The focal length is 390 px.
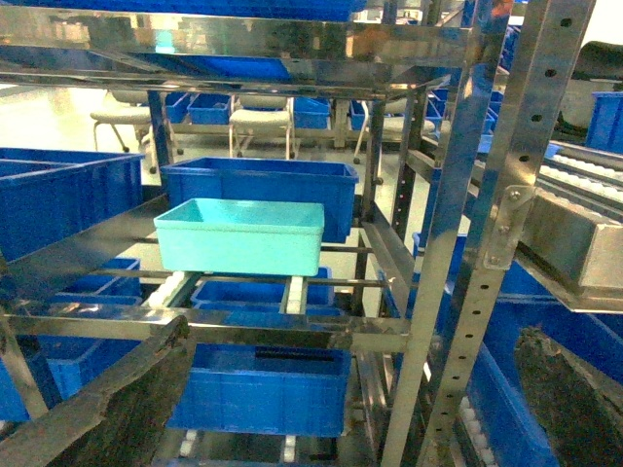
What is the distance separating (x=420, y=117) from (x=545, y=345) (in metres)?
1.110

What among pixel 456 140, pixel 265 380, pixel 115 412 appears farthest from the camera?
pixel 265 380

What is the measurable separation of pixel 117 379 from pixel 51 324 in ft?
2.208

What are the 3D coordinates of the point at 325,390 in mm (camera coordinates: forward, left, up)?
(862, -12, -330)

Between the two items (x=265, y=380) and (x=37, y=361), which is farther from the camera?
(x=265, y=380)

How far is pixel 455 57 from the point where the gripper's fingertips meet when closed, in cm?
39.7

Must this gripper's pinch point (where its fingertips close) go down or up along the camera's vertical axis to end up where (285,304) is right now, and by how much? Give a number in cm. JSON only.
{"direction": "down", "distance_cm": 8.9}

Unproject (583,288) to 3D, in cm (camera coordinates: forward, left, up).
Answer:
(40.1, -27.0, -4.9)

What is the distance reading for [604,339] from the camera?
81.2cm

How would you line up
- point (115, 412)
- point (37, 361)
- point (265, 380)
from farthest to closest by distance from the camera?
point (265, 380)
point (37, 361)
point (115, 412)

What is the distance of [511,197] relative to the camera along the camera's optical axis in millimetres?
518

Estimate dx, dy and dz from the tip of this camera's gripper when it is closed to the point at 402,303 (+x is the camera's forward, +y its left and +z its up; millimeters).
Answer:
(597, -137, -87)

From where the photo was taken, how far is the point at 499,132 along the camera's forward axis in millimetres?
489

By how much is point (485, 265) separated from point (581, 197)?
15.4 centimetres

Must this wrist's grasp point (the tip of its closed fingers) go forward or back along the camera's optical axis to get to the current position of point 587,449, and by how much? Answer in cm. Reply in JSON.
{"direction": "back", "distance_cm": 2.3}

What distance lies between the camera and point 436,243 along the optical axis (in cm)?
52.6

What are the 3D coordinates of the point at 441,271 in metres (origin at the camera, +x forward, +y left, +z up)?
(0.547, -0.169, -0.043)

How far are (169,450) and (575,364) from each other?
1265mm

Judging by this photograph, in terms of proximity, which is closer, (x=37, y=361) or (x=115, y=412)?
(x=115, y=412)

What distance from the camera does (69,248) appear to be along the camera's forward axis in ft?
2.537

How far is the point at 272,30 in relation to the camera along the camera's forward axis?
15.64 inches

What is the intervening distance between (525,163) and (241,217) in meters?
0.650

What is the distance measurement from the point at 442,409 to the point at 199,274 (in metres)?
0.552

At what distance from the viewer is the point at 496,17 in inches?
15.38

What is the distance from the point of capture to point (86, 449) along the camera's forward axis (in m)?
0.064

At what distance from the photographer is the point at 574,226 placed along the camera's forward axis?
0.451m

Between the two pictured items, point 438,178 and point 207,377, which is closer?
point 438,178
